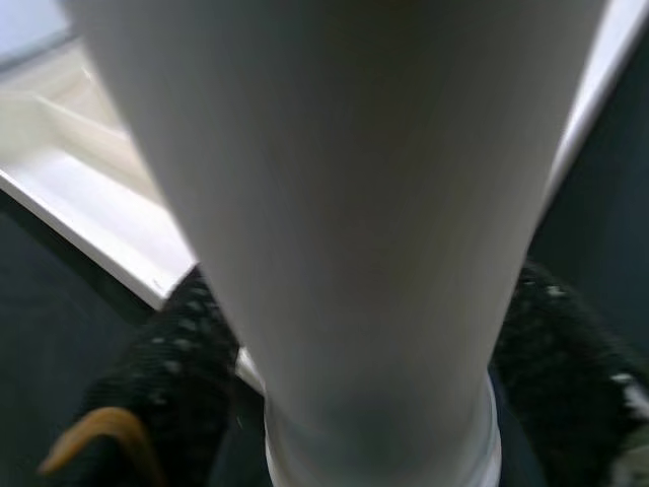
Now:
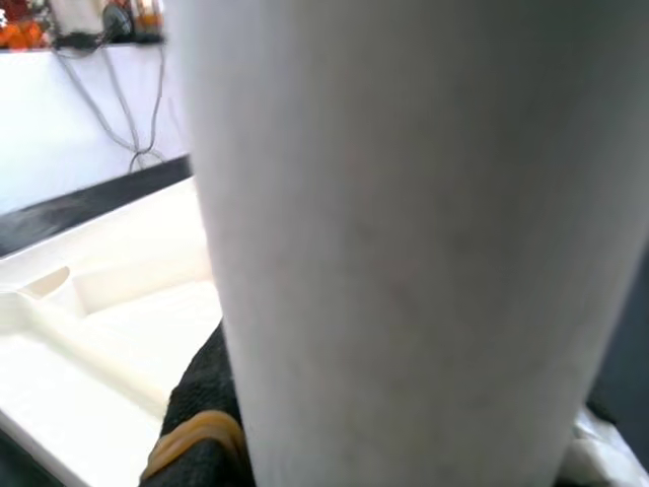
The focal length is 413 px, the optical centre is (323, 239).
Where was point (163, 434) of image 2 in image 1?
on the gripper
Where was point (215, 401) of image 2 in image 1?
on the gripper
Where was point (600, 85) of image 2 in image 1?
out of view
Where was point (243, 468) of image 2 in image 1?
on the gripper
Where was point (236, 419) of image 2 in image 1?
on the gripper
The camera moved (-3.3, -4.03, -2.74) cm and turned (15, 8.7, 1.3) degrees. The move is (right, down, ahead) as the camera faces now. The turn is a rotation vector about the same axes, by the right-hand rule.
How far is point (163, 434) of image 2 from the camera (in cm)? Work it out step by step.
Match in image 1: it moves with the camera, so can't triangulate
Depth by eye ≈ 6.3 cm
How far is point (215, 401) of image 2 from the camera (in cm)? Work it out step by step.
Match in image 1: it moves with the camera, so can't triangulate
Depth by eye ≈ 6.7 cm
